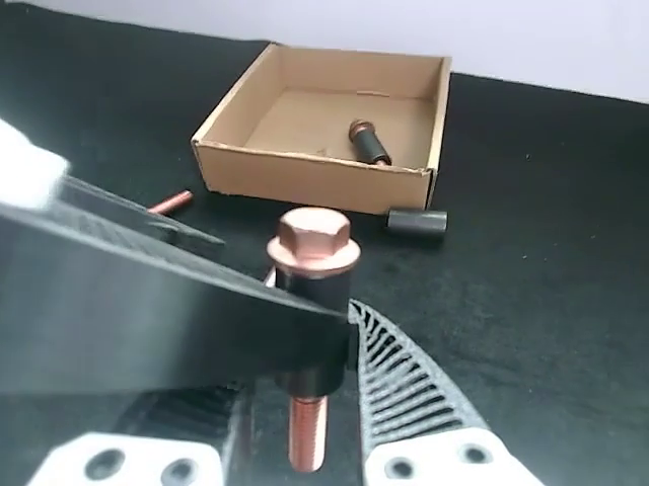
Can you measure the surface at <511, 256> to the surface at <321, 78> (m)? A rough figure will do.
0.23 m

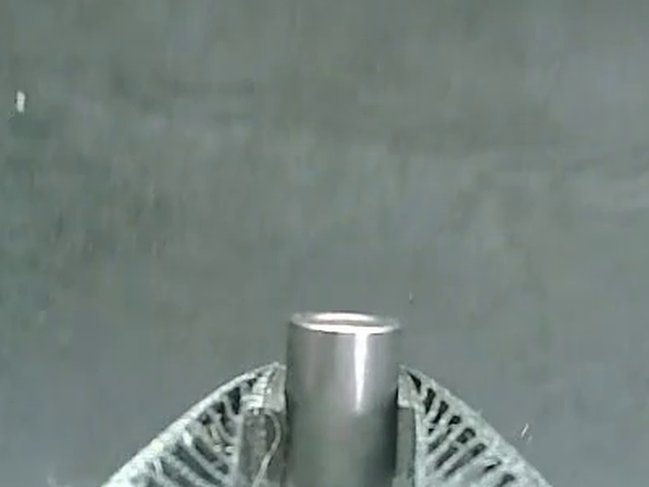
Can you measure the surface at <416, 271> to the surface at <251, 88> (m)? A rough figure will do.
0.09 m

